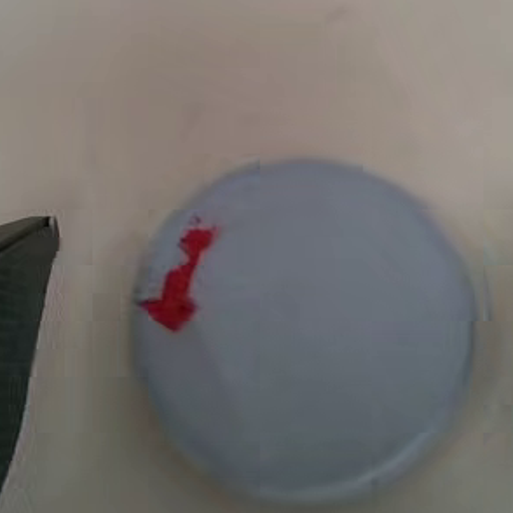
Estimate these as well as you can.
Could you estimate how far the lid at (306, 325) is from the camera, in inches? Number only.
3.7
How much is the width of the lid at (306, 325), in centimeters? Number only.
4.7
